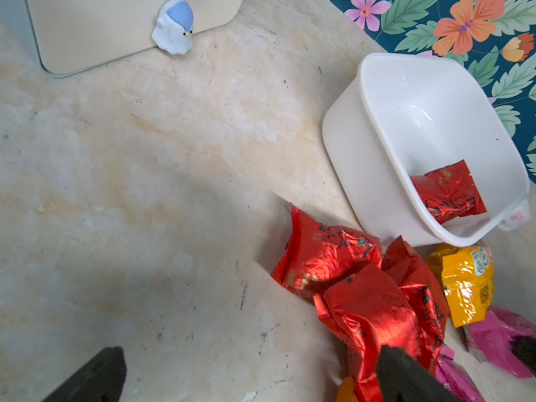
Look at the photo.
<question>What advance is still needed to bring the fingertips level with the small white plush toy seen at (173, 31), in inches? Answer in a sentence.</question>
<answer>Along the gripper's pointing direction, the small white plush toy seen at (173, 31) lies ahead of the fingertips by 6.0 inches.</answer>
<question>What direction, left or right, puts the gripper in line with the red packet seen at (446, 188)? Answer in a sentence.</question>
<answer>Measured against the claw, the red packet seen at (446, 188) lies right.</answer>
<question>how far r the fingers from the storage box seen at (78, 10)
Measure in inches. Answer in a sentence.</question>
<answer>Measured at the fingertips, my distance to the storage box seen at (78, 10) is 7.2 inches.</answer>
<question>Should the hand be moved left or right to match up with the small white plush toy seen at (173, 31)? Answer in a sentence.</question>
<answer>Horizontally, the small white plush toy seen at (173, 31) is offset from the gripper to the left.</answer>
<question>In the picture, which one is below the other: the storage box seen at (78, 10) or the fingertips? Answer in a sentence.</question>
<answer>The fingertips appear below the storage box seen at (78, 10) in the picture.</answer>
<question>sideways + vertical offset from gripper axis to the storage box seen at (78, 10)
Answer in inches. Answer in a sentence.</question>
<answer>In the gripper's own frame, pointing the fingers straight at the storage box seen at (78, 10) calls for a shift of 3.8 inches left and 4.3 inches up.</answer>
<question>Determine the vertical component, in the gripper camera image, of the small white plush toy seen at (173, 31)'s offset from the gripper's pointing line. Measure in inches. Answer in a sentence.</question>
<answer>Measured in the wrist cam image, the small white plush toy seen at (173, 31)'s vertical distance from the end effector's aim line is 4.1 inches up.</answer>
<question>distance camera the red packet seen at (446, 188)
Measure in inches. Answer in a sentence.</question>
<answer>From the viewpoint of this photo, the red packet seen at (446, 188) is 10.2 inches away.</answer>
